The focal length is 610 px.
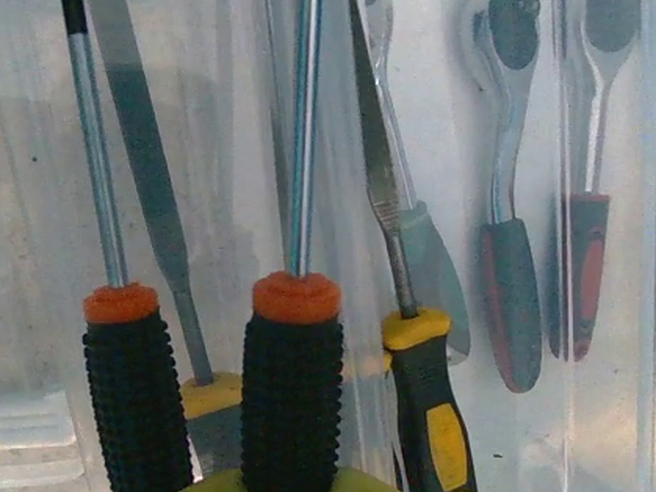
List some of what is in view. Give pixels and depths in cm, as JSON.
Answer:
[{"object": "orange collar", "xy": [296, 298], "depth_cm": 7.7}, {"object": "matching screwdriver", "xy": [133, 411], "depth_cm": 9.1}]

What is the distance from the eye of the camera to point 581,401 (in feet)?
0.90

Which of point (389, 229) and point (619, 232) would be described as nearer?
point (389, 229)

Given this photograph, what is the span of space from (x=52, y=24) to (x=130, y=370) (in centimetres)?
13.4

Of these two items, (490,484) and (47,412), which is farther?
(490,484)

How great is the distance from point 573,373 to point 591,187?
0.08 m

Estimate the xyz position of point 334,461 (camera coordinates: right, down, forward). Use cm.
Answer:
(0.1, 2.9, 8.0)

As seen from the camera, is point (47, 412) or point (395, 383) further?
point (47, 412)

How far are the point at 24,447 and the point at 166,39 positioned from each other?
14.2cm

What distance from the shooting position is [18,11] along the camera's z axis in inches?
6.96

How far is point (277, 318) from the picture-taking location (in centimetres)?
7.7

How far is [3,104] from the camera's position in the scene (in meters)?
0.18

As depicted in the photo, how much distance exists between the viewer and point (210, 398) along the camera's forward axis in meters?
0.16

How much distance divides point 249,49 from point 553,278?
0.15 m

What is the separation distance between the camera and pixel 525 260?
0.24 meters

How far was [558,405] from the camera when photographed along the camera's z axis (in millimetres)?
269

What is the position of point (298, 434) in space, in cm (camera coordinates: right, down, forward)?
(-0.4, 2.4, 7.6)

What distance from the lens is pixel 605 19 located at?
0.25 metres
